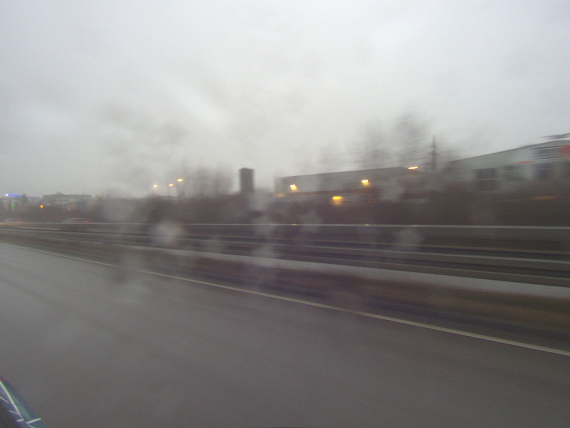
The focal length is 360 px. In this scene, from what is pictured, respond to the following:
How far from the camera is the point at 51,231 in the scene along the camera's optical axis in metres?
19.5

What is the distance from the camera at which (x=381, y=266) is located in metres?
6.09

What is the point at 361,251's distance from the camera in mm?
6422

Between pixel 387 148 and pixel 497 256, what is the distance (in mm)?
22014

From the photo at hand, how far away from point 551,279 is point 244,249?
5849 millimetres

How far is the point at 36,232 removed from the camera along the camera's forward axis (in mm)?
21199

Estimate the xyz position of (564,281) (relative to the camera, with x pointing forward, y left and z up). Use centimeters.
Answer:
(442, -348, -81)

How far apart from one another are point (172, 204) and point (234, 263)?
29.9 metres

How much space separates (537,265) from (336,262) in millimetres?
3142

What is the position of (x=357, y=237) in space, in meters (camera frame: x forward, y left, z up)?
(6.79, -1.39, -0.44)

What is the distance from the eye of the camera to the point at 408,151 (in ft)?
82.3

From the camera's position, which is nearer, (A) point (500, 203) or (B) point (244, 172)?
(A) point (500, 203)

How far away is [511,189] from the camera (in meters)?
19.9

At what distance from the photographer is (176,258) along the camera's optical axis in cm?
1166

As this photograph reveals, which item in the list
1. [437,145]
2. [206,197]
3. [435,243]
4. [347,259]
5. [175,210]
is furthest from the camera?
[175,210]

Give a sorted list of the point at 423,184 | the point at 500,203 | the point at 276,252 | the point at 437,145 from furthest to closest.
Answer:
the point at 437,145
the point at 423,184
the point at 500,203
the point at 276,252

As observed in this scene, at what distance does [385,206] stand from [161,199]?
2760cm

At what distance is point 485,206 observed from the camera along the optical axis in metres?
18.1

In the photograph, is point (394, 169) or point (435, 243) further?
point (394, 169)

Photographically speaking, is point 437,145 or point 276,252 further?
point 437,145

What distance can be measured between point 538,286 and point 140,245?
10816 mm

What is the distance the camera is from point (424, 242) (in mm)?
6148

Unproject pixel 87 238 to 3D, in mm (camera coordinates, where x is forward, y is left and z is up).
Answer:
(15111, 8400, -1010)
